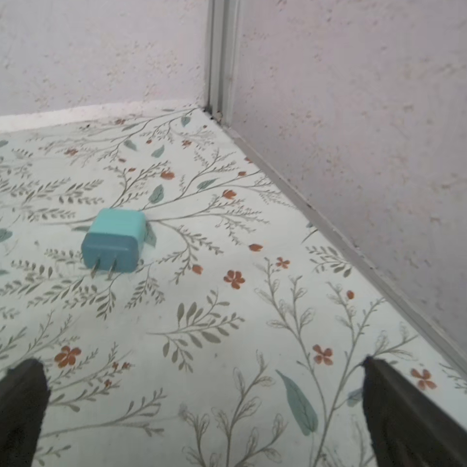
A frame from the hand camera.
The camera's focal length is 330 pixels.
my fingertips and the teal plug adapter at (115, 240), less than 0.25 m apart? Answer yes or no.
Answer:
yes
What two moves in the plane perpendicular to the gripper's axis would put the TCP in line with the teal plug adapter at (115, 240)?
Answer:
0.072 m to the left; 0.055 m down
